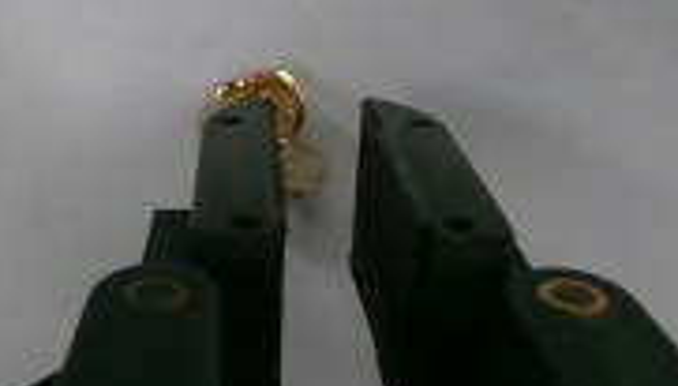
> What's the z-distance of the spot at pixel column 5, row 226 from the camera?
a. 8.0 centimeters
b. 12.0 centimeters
b
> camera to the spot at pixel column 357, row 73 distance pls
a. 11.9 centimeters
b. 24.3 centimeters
a
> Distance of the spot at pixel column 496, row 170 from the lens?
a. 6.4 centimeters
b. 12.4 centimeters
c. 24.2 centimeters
b
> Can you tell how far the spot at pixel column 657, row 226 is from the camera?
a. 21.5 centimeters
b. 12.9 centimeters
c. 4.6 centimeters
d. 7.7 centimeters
b
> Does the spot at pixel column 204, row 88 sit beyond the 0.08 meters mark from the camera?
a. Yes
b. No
a
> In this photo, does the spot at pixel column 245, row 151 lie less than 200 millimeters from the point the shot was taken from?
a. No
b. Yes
b
